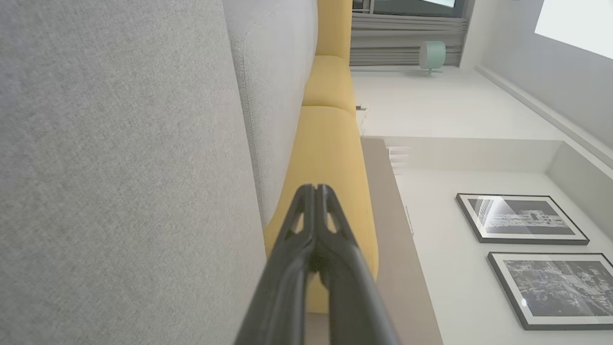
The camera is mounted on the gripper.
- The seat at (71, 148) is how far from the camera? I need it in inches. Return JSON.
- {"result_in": 5.9}
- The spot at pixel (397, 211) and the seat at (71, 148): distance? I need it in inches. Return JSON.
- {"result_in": 56.5}
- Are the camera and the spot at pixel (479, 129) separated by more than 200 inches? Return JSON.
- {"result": false}
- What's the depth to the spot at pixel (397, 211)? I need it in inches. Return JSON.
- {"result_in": 57.5}
